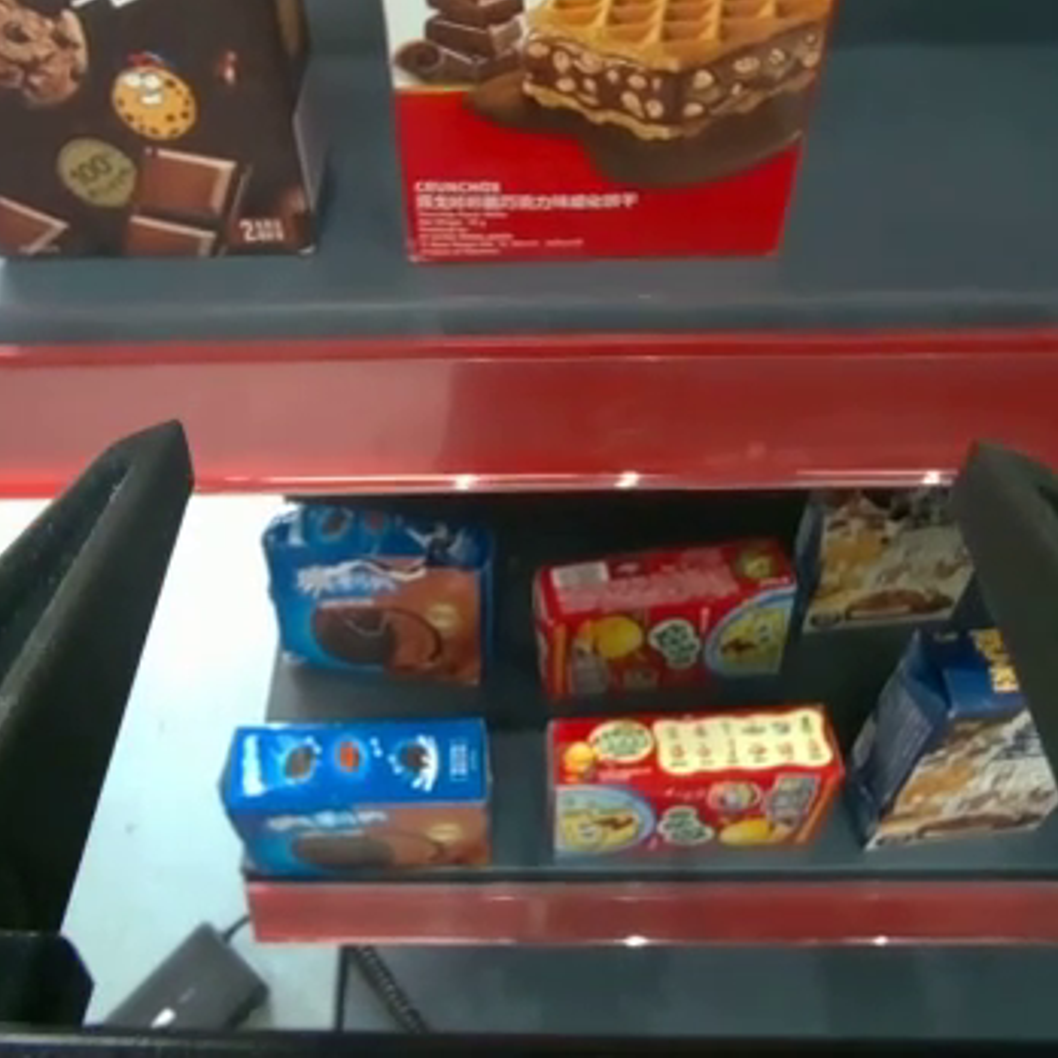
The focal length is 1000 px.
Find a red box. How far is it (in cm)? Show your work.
Pixel: (706, 779)
Opposite edges: (555, 788), (840, 773)
Apparent span = sqrt((840 - 555)^2 + (788 - 773)^2) = 285 px
Physical span ≈ 14.7 cm
Distance from the camera = focal length * physical span / apparent span = 1000 * 14.7 / 285 = 51.6 cm
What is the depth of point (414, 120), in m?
0.223
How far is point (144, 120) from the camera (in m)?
0.229
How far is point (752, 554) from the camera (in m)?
0.590
